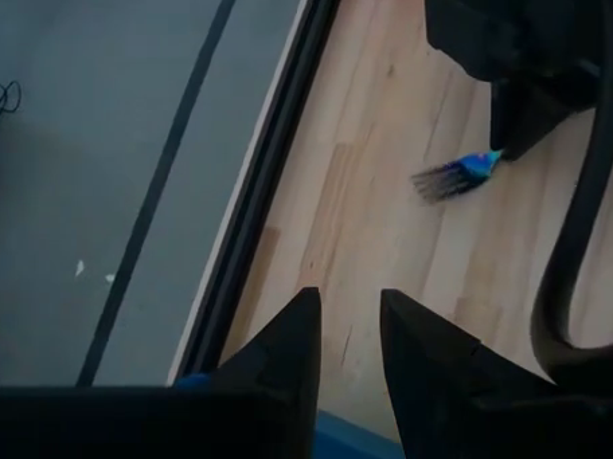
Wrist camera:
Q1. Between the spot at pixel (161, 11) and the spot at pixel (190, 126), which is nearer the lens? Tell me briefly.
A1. Looks like the spot at pixel (190, 126).

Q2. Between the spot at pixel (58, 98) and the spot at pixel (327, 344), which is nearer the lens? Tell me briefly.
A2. Looks like the spot at pixel (327, 344).

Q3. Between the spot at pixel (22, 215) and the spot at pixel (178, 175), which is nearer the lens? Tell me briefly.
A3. Looks like the spot at pixel (178, 175).

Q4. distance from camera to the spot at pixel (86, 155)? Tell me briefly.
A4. Depth: 1.8 meters.

